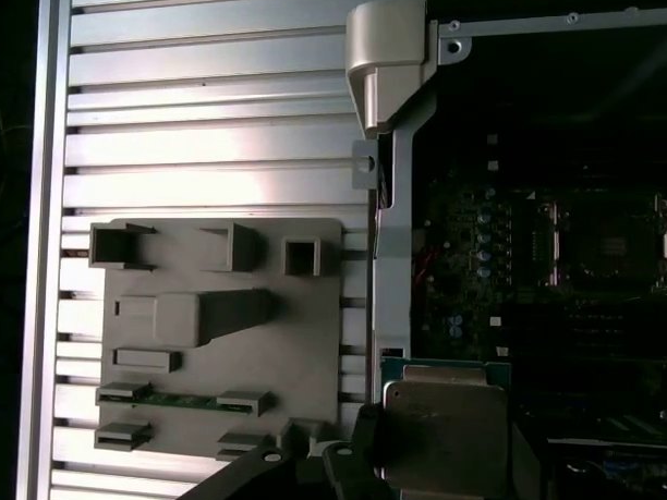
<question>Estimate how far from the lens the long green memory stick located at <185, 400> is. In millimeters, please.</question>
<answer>356</answer>
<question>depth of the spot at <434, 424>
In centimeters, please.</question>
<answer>14.4</answer>
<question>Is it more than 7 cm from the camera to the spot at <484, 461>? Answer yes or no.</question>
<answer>Yes</answer>
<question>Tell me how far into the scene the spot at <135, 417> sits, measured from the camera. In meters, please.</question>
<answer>0.373</answer>
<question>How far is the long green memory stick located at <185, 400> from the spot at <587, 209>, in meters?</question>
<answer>0.349</answer>
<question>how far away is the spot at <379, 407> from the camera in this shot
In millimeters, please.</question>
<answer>149</answer>
